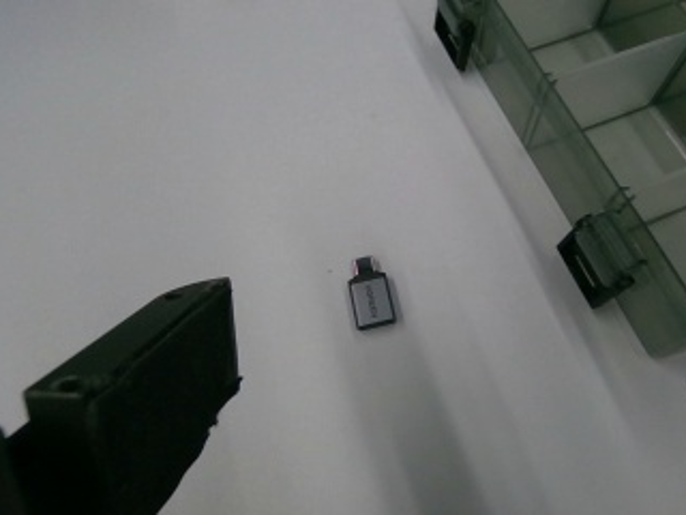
Prompt: Tell me the distance between the camera and the small dark adapter near (x=369, y=290). I need it in cm.
Response: about 17.0 centimeters

Prompt: Quick check: width of the small dark adapter near (x=369, y=290)? I need it in cm.
Response: about 1.3 centimeters

Prompt: Estimate the actual length of the small dark adapter near (x=369, y=290). I need it in cm.
Response: about 2.6 centimeters

